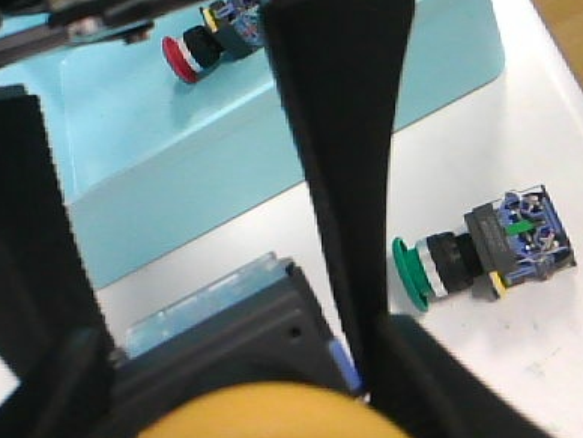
If I'm looking through this camera, how far away is the spot at pixel (314, 97)? Tell me briefly. 11.6 centimetres, roughly.
Tell me the distance from the viewpoint to the spot at pixel (36, 124). Tell me briefly. Somewhere near 12.1 centimetres.
Which is at a greater distance from the camera, the spot at pixel (170, 264) or the spot at pixel (577, 15)? Tell me briefly. The spot at pixel (577, 15) lies farther out.
